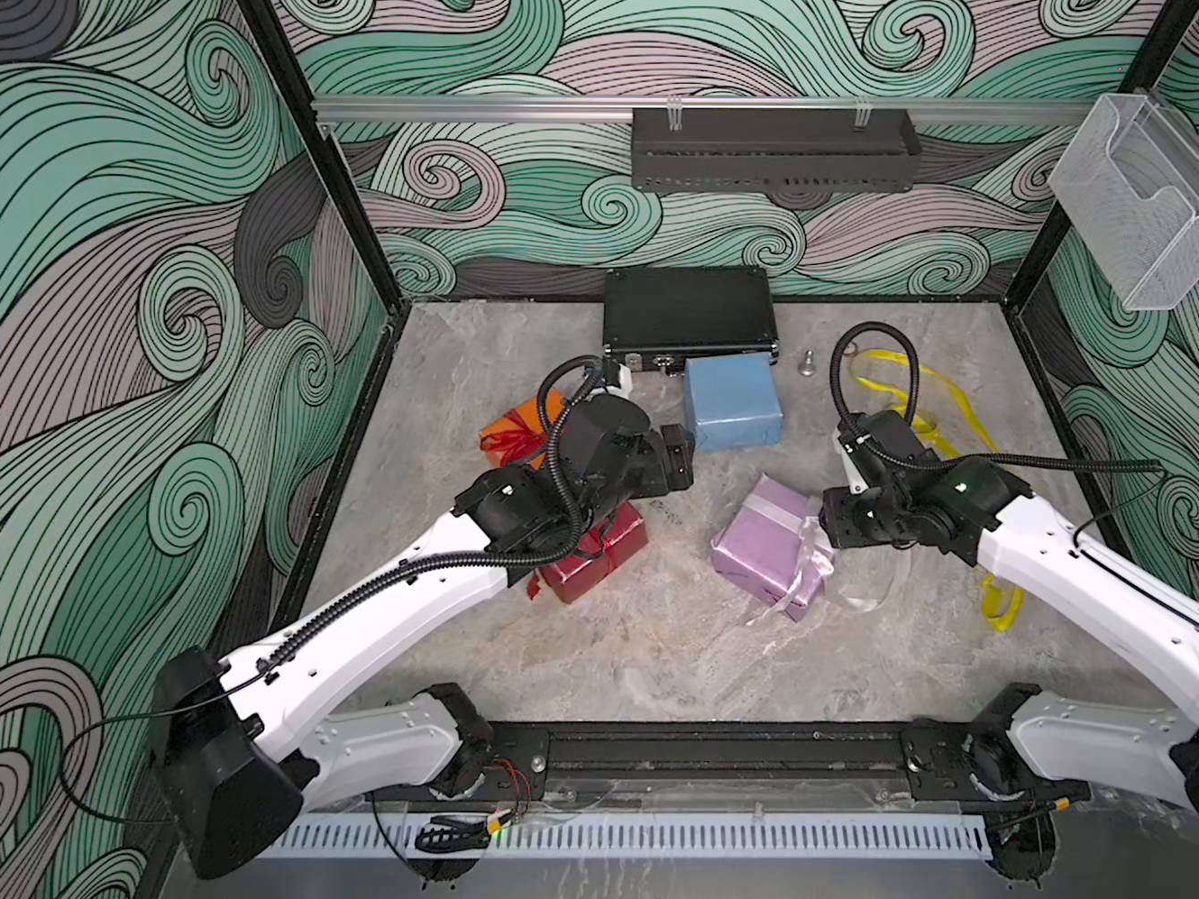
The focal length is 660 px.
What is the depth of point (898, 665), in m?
0.82
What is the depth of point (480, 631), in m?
0.85
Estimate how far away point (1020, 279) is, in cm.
123.1
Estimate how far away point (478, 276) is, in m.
1.25
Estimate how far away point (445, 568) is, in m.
0.47
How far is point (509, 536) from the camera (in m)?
0.50
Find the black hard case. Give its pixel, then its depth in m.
(655, 316), 1.162 m
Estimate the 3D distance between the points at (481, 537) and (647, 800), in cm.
44.2
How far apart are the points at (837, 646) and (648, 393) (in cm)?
47.9
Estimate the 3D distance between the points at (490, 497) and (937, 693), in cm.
62.5
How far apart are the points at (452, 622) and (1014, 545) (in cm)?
43.6
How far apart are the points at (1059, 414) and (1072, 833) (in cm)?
63.9
